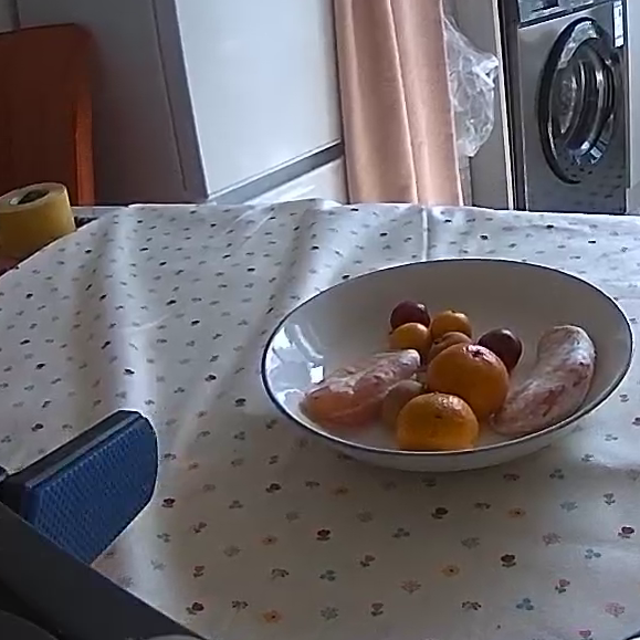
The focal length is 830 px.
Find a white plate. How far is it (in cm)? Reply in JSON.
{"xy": [339, 327], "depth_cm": 51.8}
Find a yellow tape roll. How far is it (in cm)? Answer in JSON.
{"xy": [33, 217], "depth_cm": 73.6}
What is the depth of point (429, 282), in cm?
54.7
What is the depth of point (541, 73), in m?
2.001
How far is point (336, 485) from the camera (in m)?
0.409
